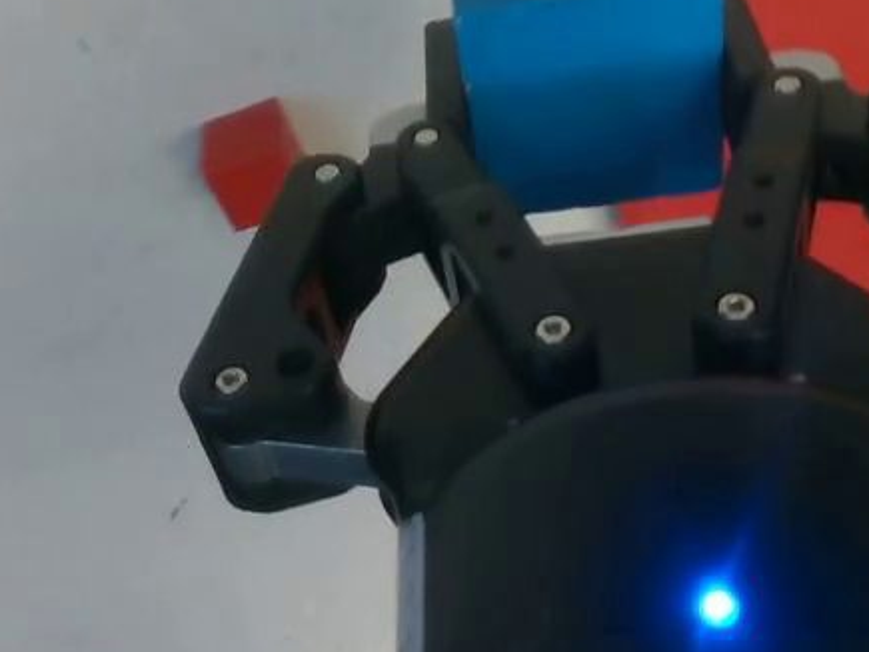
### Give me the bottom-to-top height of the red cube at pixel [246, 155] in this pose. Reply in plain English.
Its top is 30 millimeters up.

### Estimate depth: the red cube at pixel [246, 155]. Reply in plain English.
405 millimeters or so.

